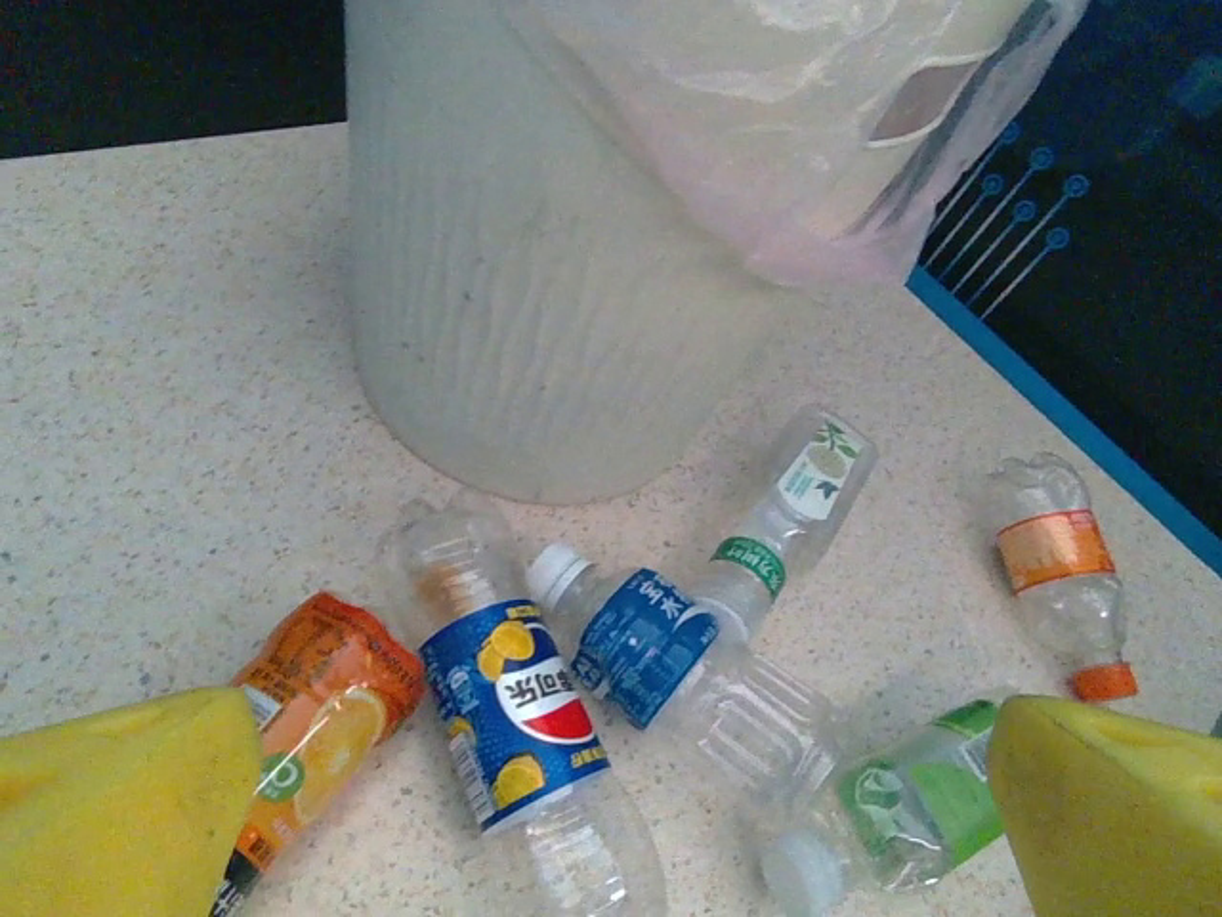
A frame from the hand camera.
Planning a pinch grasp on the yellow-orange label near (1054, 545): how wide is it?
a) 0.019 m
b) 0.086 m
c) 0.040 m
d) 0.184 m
c
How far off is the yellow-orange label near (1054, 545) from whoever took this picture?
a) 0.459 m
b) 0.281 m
a
